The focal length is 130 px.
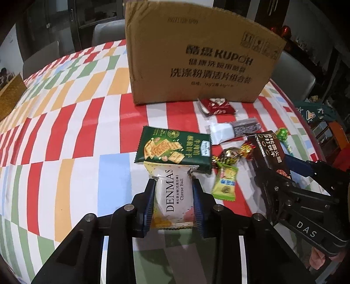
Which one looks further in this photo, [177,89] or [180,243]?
[177,89]

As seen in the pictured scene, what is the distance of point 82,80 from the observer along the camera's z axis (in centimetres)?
22.9

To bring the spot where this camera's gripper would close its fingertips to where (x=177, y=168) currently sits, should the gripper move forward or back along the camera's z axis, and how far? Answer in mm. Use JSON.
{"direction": "back", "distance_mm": 19}

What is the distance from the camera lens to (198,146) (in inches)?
5.82

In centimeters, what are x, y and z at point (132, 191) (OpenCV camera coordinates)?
(-4.3, 4.4, 13.0)

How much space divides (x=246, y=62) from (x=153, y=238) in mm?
246

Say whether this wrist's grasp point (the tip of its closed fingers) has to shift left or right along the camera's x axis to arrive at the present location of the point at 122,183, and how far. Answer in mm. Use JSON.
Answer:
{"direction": "left", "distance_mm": 55}

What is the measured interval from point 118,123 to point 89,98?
0.327 ft

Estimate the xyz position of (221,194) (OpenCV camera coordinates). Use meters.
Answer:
(0.051, 0.049, 0.130)

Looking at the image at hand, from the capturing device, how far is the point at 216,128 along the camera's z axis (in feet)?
0.541

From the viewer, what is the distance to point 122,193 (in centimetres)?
12.8

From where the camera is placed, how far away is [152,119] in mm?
180

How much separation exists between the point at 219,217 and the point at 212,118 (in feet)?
0.495

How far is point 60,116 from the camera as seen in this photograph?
0.173 metres

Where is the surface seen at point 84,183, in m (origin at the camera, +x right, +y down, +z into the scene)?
(-0.101, 0.040, 0.126)

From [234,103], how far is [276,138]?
4.23 inches

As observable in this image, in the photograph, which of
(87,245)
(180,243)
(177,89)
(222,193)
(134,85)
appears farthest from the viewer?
(177,89)

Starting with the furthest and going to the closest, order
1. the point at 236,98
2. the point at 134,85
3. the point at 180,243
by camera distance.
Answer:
the point at 236,98, the point at 134,85, the point at 180,243

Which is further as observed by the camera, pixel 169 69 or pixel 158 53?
pixel 169 69

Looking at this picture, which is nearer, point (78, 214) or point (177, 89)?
point (78, 214)

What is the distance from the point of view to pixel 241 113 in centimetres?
20.6

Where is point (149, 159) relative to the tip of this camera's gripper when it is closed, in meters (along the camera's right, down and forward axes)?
(-0.024, -0.023, 0.008)

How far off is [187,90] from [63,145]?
199 mm

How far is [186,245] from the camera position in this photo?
106 millimetres

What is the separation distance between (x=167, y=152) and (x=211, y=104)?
0.100 metres

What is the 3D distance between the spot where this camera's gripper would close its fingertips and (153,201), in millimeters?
38

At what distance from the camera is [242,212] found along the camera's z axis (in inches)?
4.96
